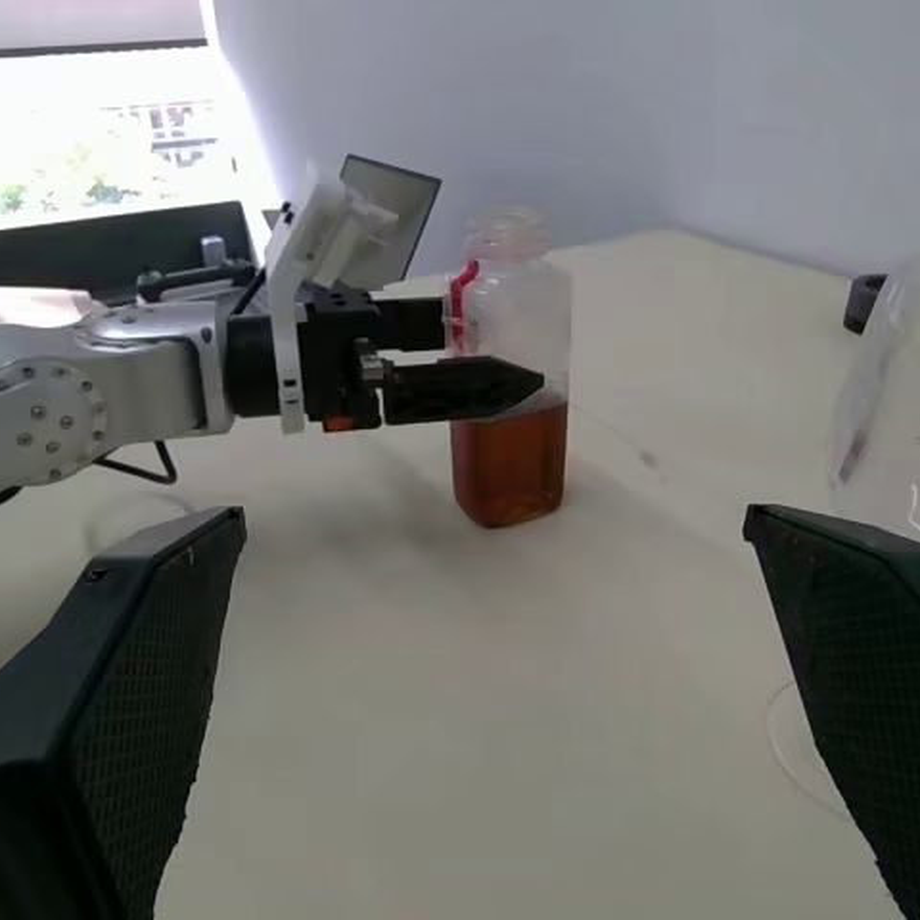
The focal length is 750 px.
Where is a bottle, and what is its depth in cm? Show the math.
Pixel: (508, 305)
Endpoints: (508, 209), (508, 526)
Apparent span = 526 − 209 = 317 px
Actual span ≈ 15.2 cm
Distance from the camera = focal length × actual span ÷ apparent span = 750 × 15.2 ÷ 317 = 36.0 cm
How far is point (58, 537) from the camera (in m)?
0.395
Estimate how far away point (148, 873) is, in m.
0.069
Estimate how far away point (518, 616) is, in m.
0.323
